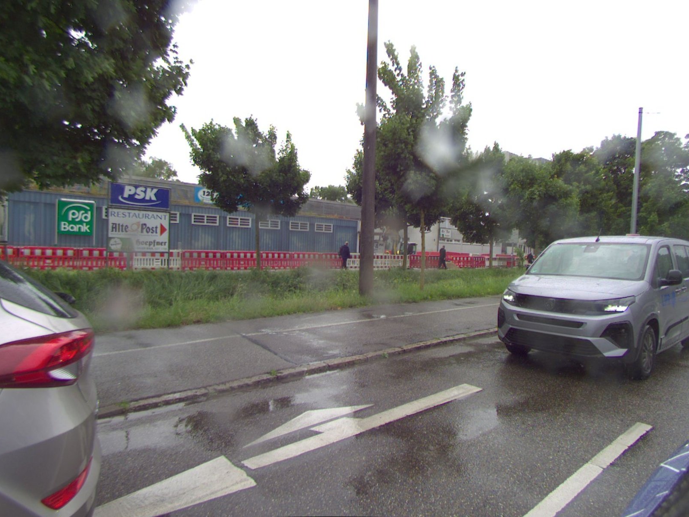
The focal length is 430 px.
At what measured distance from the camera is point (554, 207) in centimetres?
1834

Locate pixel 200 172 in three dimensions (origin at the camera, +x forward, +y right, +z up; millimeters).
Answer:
(16699, -5733, 3257)

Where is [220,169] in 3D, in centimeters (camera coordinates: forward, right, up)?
(1839, -540, 374)

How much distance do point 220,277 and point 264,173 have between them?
4.15m

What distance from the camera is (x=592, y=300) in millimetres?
5264

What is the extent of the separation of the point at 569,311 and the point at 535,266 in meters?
1.44

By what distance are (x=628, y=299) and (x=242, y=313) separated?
648 cm

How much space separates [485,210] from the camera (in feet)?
106

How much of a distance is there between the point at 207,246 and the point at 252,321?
26363 millimetres

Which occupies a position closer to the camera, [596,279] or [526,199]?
[596,279]

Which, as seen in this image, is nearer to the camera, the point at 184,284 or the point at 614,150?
the point at 184,284

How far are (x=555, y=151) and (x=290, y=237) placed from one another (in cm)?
2413

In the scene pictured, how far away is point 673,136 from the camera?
3753 centimetres

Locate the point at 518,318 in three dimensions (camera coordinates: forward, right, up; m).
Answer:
(5.85, 2.34, -0.77)

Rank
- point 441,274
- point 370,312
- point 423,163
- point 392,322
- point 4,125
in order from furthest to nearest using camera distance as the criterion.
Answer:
point 441,274, point 423,163, point 370,312, point 392,322, point 4,125

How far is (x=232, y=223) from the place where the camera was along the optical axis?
112 ft

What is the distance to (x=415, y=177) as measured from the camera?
12.2 metres

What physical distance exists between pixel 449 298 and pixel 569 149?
30274 millimetres

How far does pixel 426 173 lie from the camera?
1291cm

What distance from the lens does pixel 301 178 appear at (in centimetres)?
1851

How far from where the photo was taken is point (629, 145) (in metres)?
51.1

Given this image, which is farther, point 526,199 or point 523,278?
point 526,199

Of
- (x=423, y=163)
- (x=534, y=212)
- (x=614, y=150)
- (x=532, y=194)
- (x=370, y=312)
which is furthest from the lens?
(x=614, y=150)
